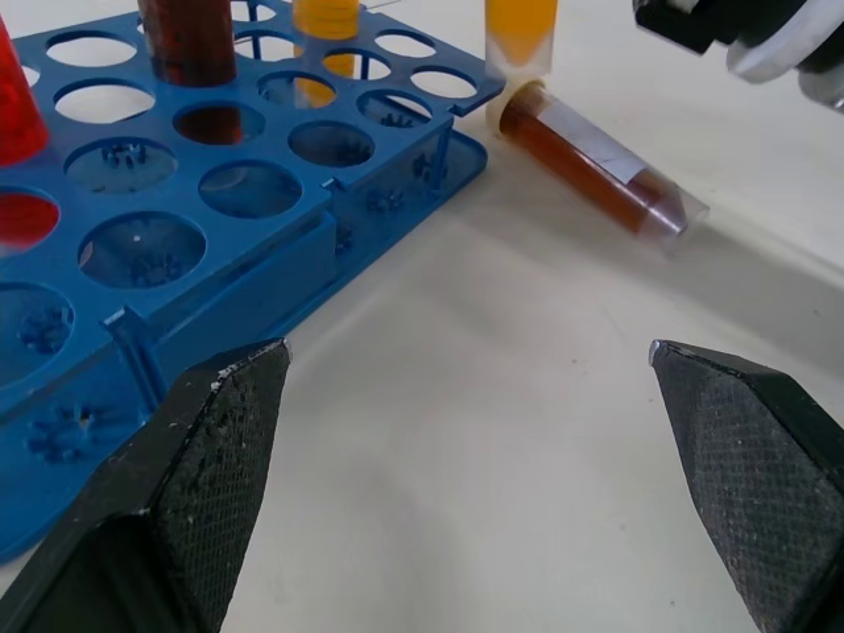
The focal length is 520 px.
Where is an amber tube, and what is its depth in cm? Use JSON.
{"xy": [634, 194], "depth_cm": 23.1}
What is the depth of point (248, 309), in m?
0.152
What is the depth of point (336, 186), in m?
0.164
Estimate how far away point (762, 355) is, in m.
0.206
